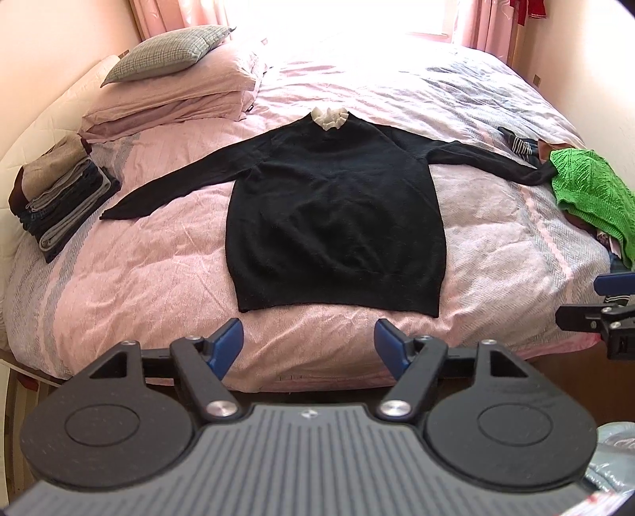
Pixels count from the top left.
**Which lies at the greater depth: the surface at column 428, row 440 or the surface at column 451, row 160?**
surface at column 451, row 160

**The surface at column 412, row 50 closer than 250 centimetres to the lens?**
yes

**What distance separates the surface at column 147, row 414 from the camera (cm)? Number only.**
5.2

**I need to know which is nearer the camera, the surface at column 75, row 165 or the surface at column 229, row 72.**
surface at column 75, row 165

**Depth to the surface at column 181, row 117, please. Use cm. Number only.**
85.0

